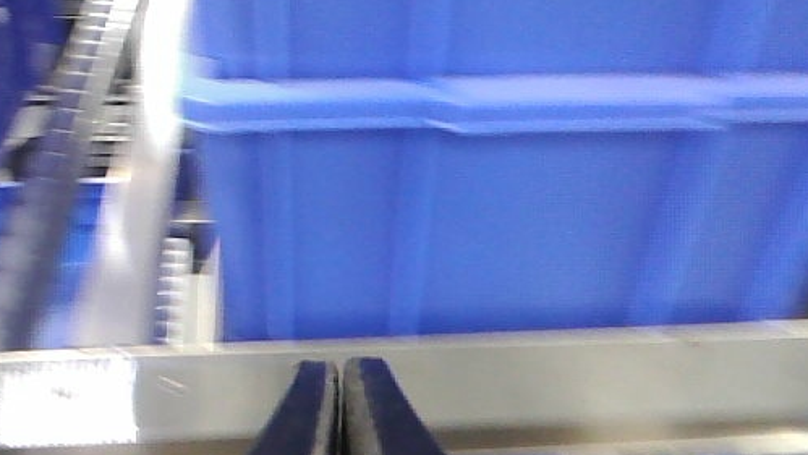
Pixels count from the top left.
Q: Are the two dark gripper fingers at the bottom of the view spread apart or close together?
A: The two gripper fingers are close together, nearly shut.
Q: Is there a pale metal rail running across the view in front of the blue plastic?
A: Yes, a pale metal rail runs across the view in front of the blue plastic.
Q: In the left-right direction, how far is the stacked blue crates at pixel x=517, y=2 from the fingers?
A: That's 3.3 in to the right.
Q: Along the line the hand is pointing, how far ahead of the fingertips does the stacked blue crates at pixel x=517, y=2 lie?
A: That'd be 10.7 in.
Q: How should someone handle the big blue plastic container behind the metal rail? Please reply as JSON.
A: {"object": "blue plastic container", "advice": ["Check whether anything is stacked on it before moving it", "Grip it firmly on both sides", "Keep it level and lift it clear of the metal rail"]}
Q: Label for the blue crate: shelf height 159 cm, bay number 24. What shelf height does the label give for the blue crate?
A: The label gives a shelf height of 159 cm.
